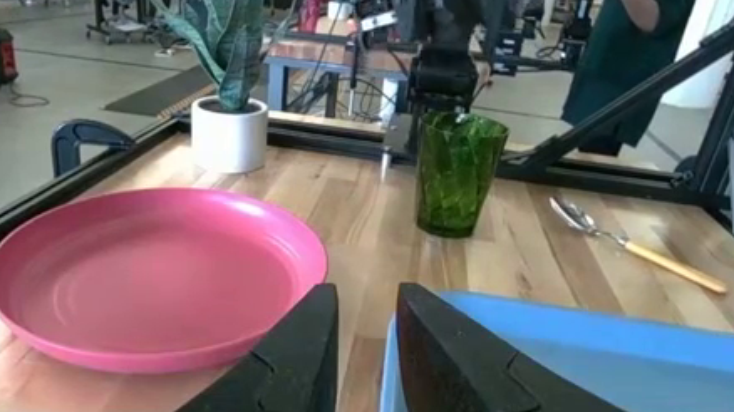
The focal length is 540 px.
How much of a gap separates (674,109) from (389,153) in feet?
15.18

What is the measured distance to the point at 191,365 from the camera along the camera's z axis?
0.32 metres

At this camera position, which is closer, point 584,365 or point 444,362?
point 444,362

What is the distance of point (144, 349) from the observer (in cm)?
34.9

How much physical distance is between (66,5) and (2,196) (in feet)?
13.48

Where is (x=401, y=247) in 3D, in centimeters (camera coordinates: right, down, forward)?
(3.3, 4.1, 54.2)

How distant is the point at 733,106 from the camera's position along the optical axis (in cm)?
70.6

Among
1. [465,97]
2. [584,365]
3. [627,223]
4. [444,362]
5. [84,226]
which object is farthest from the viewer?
[465,97]

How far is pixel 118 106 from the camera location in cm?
361.0

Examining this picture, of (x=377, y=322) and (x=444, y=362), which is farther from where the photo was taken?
(x=377, y=322)

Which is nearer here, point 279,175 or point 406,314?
point 406,314

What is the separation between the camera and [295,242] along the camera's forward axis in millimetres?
477

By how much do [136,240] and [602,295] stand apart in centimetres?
42.4

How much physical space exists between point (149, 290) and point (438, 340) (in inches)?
14.97

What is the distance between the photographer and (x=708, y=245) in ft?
2.10

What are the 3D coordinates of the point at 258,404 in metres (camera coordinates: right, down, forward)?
(-0.012, 0.022, 0.059)

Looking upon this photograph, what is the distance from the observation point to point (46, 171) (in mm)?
2622

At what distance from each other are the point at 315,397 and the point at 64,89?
14.842ft

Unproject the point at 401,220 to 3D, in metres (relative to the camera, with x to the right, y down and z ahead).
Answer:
(0.036, 0.016, 0.601)

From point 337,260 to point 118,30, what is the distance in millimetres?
5464

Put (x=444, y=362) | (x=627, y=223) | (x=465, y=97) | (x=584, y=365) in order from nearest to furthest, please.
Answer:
(x=444, y=362) → (x=584, y=365) → (x=627, y=223) → (x=465, y=97)

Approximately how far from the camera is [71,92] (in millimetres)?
3817

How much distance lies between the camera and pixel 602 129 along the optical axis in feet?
2.42
